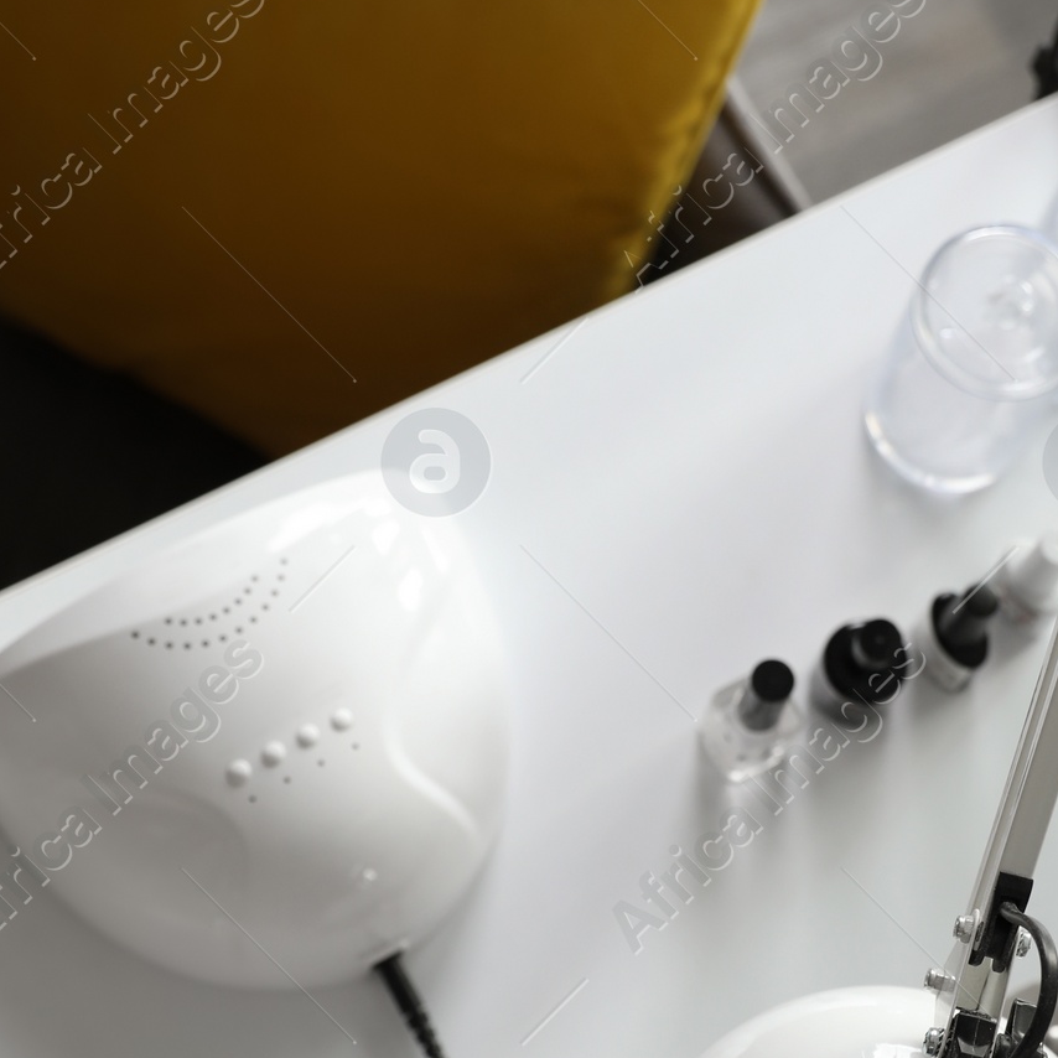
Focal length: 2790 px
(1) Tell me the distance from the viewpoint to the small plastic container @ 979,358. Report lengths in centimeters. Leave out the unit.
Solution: 100.2
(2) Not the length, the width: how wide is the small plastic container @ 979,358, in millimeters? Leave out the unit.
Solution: 60
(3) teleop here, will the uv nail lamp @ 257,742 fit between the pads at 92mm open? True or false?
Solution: false
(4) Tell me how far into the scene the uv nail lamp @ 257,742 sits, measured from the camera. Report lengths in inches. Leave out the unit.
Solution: 34.6
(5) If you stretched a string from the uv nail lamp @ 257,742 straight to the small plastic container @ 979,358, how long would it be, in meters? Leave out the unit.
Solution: 0.301
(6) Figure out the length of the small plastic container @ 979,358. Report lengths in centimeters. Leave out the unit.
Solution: 10.2
